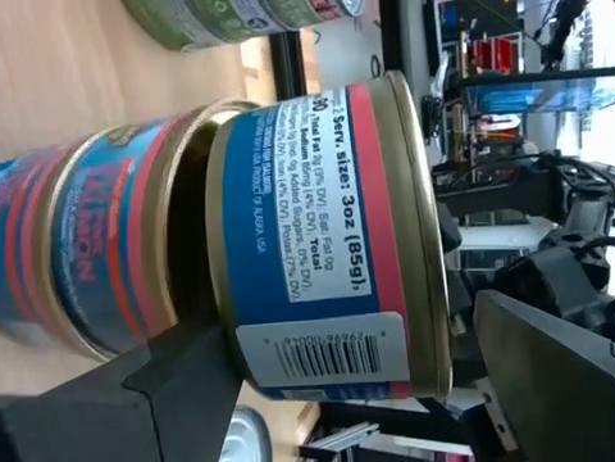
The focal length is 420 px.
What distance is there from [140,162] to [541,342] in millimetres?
98

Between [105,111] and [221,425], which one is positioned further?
[105,111]

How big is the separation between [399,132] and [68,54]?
0.480 ft

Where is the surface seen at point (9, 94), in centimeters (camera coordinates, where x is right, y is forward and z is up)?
(-10.1, 14.5, 4.6)

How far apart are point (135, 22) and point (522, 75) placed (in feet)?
2.952

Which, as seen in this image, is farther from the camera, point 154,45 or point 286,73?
point 286,73

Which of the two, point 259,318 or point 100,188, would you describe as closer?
point 259,318

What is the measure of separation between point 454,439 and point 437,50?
3.131 feet

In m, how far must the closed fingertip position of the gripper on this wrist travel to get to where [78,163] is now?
0.087

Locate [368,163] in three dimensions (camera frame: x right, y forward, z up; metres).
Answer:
(0.012, 0.083, 0.013)

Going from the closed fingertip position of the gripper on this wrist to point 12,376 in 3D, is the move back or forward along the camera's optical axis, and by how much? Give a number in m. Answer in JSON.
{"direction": "forward", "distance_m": 0.030}

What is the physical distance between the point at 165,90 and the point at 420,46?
935 millimetres

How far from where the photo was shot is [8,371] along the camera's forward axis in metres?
0.138

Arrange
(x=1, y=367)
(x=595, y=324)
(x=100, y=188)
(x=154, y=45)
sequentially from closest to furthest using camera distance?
(x=100, y=188) → (x=1, y=367) → (x=154, y=45) → (x=595, y=324)

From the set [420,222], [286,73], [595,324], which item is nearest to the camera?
[420,222]

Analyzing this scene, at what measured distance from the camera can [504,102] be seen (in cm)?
107.4

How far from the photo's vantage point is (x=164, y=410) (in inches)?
2.42

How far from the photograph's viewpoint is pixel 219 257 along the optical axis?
87mm

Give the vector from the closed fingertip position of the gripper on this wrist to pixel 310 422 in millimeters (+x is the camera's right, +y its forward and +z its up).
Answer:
(-9, 586, -303)

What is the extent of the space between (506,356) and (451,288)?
19.9cm

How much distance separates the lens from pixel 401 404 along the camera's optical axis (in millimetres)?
698

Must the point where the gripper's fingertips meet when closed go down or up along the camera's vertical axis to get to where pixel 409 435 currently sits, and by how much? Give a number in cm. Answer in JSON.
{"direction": "down", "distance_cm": 32.2}

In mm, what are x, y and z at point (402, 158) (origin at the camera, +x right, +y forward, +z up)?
(19, 82, 14)

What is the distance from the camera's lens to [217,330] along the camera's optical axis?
0.269 ft

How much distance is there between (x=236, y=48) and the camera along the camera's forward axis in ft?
0.900

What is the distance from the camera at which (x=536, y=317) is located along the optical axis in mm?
84

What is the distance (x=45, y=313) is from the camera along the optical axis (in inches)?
4.59
